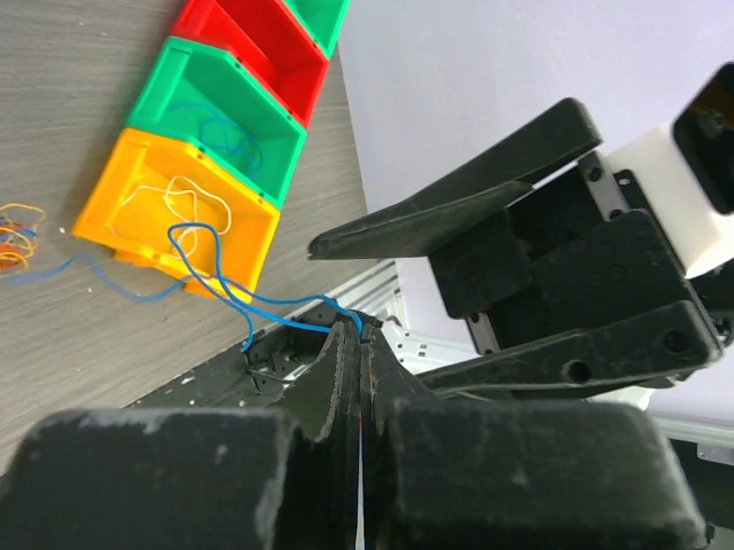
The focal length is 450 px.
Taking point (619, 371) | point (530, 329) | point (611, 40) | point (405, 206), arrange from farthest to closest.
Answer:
point (611, 40), point (530, 329), point (405, 206), point (619, 371)

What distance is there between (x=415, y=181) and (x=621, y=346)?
2.259 feet

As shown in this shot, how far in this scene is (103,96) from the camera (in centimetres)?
45.1

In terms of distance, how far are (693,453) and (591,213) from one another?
865mm

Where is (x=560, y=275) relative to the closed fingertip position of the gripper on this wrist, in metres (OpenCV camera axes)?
(0.084, -0.019, 0.040)

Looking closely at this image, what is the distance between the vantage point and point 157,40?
498 mm

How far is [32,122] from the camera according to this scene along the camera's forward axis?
15.79 inches

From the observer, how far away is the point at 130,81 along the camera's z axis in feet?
1.552

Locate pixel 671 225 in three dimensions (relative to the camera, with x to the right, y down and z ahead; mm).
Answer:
(119, -20, 174)

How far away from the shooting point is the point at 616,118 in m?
0.633

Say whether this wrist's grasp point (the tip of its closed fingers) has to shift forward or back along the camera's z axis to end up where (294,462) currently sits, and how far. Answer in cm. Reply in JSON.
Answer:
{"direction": "back", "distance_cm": 11.1}

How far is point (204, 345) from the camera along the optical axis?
21.70 inches

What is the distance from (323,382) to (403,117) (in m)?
0.771

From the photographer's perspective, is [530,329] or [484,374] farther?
[530,329]

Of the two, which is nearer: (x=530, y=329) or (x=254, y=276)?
(x=530, y=329)

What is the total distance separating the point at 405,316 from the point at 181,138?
61.6 centimetres

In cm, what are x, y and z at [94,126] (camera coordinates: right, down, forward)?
(-27.3, -15.0, 44.4)

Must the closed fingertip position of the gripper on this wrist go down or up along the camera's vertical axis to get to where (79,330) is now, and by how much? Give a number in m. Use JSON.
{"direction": "down", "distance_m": 0.033}

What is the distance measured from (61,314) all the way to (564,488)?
0.494 metres

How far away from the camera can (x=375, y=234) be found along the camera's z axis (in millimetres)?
184

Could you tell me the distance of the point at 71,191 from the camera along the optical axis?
0.427m

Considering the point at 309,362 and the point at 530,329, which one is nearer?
the point at 530,329

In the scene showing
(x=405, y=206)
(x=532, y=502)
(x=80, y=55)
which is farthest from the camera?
(x=80, y=55)

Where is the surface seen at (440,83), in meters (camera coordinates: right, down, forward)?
(0.121, -0.323, 0.744)

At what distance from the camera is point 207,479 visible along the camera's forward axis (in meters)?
0.031

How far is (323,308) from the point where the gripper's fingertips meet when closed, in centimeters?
58.1

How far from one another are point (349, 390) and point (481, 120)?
2.370 ft
